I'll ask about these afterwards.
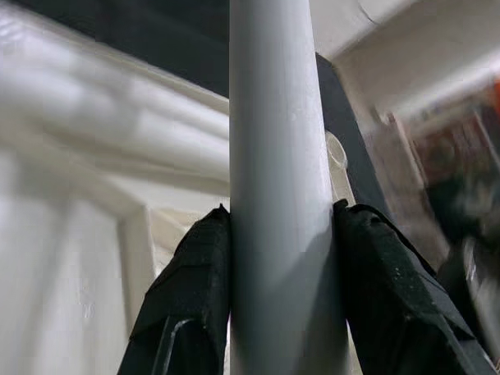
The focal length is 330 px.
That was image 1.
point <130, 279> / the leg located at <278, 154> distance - 6.4 inches
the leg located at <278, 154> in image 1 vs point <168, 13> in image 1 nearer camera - the leg located at <278, 154> in image 1
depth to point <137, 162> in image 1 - 9.0 inches
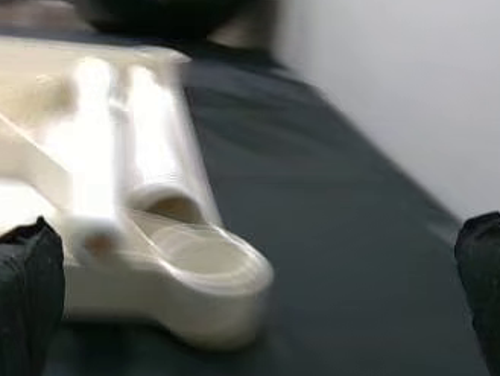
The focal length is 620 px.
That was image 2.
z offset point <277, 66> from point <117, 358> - 24.2 inches
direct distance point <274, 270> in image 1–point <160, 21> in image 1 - 13.9 inches
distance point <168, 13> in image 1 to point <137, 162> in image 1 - 8.9 inches
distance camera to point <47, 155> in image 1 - 7.5 inches
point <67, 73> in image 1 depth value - 7.9 inches
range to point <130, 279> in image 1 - 8.4 inches
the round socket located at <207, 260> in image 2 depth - 12.7 inches
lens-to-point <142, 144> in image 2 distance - 17.2 inches
